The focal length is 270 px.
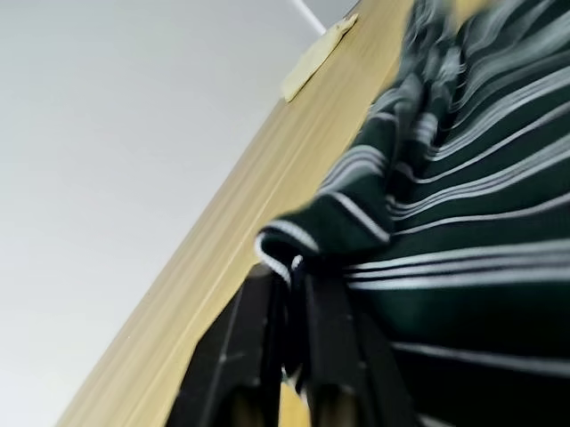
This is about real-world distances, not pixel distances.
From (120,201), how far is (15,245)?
181 millimetres

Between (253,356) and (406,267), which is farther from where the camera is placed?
(406,267)

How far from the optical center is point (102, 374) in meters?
0.479

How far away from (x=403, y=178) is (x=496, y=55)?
0.294ft

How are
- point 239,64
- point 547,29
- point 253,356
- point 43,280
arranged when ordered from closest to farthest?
point 253,356 < point 547,29 < point 43,280 < point 239,64

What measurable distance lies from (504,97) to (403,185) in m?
0.054

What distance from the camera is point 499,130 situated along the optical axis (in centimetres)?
9.9

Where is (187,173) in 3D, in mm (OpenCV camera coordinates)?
(-227, -128, 607)

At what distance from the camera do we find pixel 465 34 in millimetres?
163

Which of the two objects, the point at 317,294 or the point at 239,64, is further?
the point at 239,64

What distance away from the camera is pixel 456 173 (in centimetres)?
10.0

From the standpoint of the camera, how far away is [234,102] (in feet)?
2.138

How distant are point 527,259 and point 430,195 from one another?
1.64 inches

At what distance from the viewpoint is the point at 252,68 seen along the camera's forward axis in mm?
670

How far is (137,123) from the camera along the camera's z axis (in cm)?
55.5

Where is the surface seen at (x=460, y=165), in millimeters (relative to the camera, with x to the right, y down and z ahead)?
(65, -25, 102)

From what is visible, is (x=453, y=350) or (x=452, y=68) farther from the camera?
(x=452, y=68)

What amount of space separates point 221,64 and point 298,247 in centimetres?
70.1

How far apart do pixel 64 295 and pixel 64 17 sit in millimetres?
524

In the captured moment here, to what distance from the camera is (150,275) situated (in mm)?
585

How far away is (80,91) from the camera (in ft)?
1.659

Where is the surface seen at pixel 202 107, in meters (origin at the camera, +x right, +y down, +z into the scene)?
(-0.196, -0.283, 0.617)

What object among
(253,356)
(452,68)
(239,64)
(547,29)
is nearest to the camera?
(253,356)
